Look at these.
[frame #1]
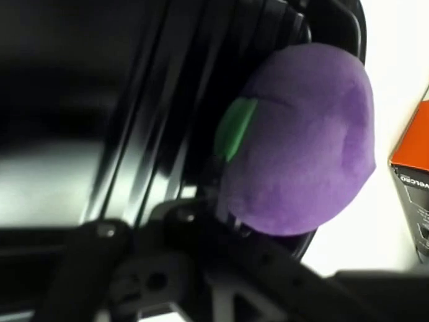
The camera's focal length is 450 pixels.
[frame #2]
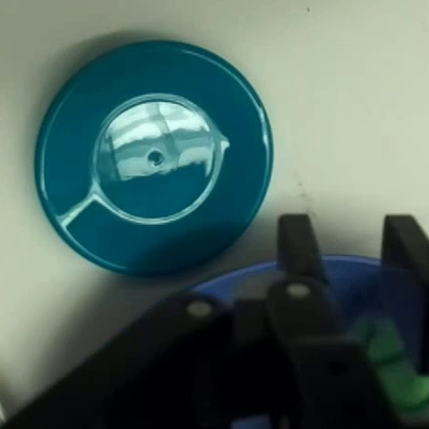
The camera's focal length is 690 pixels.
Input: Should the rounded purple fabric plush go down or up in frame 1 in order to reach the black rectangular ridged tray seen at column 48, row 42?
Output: up
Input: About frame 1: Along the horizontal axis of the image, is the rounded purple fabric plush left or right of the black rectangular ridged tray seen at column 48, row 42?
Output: right
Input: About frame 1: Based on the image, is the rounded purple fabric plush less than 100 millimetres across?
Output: yes
